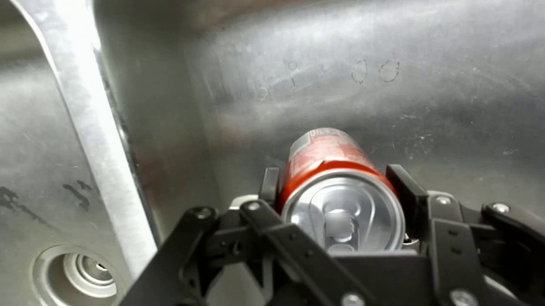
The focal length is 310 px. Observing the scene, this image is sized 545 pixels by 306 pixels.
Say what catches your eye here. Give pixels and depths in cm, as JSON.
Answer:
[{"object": "basin divider", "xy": [93, 127], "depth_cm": 15.5}, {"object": "can", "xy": [328, 153], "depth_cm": 15.5}]

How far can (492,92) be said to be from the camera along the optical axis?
0.819 feet

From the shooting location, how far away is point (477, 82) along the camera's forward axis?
9.76 inches

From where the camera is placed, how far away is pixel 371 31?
24.2cm

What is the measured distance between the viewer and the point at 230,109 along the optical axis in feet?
0.89

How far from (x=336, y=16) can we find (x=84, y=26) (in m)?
0.17

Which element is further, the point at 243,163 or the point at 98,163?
the point at 243,163

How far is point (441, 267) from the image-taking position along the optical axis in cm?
7.9

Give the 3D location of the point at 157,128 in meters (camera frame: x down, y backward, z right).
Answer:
(-0.013, -0.188, -0.072)

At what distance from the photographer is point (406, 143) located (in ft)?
0.89

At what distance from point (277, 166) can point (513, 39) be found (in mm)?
210

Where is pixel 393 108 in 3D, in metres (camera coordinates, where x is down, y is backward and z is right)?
(-0.035, -0.261, 0.099)

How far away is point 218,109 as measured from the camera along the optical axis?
26.9 cm

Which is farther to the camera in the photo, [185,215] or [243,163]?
[243,163]

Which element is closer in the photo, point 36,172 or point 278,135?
point 278,135

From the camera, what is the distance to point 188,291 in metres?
0.08

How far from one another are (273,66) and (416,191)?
161mm

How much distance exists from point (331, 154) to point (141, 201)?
10.3 cm
